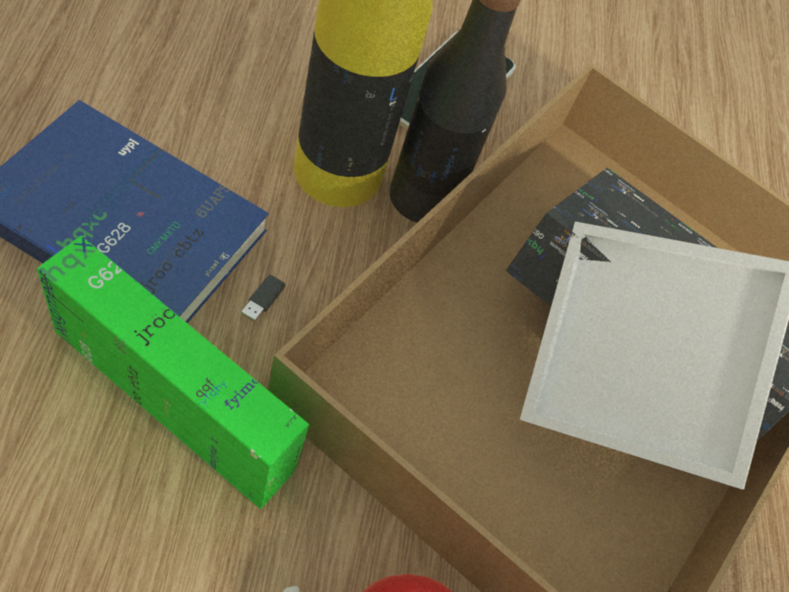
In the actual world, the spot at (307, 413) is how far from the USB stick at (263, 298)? approximately 112 millimetres
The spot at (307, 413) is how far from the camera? approximately 572 millimetres
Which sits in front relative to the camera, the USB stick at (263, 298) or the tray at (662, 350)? the tray
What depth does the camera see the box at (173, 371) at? approximately 516 millimetres
